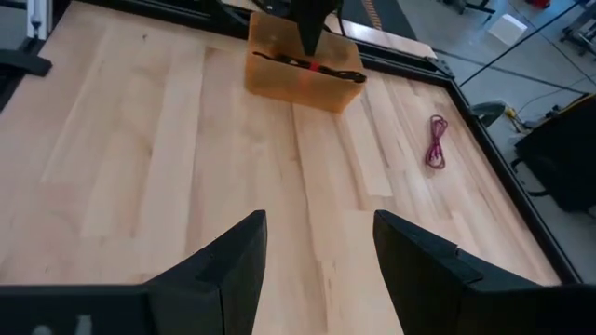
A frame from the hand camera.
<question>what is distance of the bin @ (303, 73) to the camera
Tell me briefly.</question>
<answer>42.5 cm or so.</answer>
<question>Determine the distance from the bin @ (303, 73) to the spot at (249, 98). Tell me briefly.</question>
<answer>Straight line: 8.8 cm.</answer>
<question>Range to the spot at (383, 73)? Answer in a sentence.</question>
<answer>The spot at (383, 73) sits about 62.9 cm away.</answer>
